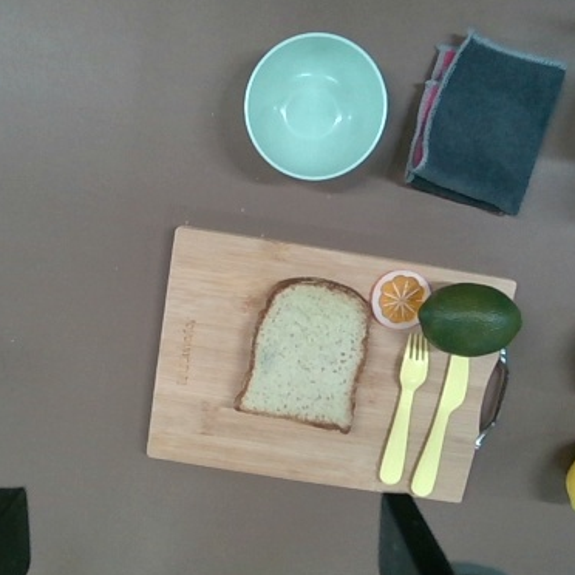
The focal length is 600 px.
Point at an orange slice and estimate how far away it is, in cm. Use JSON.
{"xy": [402, 292], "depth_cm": 56.4}
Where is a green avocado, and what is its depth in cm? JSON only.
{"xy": [470, 320], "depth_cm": 51.2}
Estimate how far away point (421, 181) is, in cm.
55.3
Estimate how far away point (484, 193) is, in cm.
53.6
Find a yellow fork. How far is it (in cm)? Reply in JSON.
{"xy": [416, 354], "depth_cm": 57.1}
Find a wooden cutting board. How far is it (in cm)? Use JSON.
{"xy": [223, 274], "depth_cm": 56.8}
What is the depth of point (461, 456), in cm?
60.1
